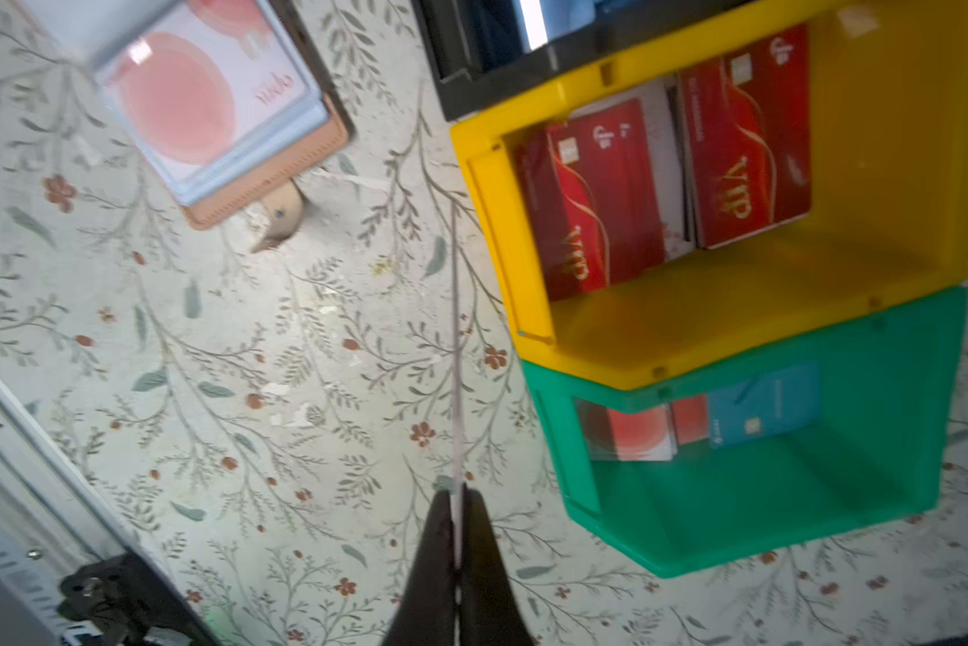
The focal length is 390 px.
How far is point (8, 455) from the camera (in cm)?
28.0
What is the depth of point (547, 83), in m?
0.133
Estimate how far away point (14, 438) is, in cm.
27.5
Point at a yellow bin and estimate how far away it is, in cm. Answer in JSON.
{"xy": [906, 18], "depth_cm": 13.8}
